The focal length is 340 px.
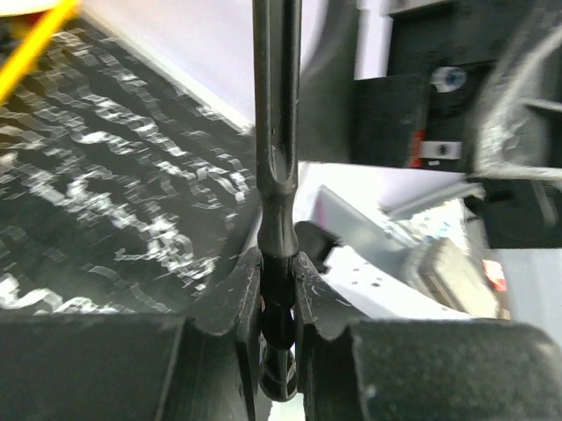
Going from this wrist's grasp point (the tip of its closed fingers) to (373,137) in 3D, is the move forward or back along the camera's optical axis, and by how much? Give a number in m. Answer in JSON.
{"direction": "forward", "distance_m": 0.044}

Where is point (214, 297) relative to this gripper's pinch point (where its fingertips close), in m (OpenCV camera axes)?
(-0.016, 0.003, -0.058)

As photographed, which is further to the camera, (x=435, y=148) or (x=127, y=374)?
(x=435, y=148)

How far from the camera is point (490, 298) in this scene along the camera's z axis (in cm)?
74.0

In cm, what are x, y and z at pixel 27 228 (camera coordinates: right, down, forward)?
(-29.2, 1.7, 38.9)

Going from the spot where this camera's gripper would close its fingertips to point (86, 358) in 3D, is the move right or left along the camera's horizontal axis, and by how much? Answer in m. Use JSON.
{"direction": "left", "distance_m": 0.016}

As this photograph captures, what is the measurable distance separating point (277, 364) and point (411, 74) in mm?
165

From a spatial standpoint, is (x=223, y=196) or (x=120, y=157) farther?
(x=223, y=196)

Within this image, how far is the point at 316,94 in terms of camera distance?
6.69 inches

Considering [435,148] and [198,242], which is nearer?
[435,148]

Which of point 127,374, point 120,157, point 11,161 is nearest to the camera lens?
point 127,374

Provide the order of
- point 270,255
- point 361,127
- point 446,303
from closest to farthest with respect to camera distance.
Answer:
point 270,255 → point 361,127 → point 446,303

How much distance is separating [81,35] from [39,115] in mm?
159

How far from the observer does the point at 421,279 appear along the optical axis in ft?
2.287

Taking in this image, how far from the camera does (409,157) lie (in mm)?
180

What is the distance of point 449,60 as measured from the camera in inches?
6.86

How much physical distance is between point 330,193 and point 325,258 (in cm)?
30.9

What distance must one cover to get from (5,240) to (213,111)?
36.5 cm

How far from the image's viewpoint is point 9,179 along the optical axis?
1.294ft

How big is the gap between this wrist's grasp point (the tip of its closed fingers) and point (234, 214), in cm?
41.8

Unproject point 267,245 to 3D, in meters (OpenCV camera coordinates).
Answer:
(-0.005, 0.010, 0.110)

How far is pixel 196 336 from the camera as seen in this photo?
0.135 ft

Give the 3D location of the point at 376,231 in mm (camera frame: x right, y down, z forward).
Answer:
(209, 41, 762)

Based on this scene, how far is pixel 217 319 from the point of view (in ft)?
0.245

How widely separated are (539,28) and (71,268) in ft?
1.504

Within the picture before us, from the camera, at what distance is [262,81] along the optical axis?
8.6 centimetres

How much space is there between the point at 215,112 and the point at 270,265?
54.7 cm
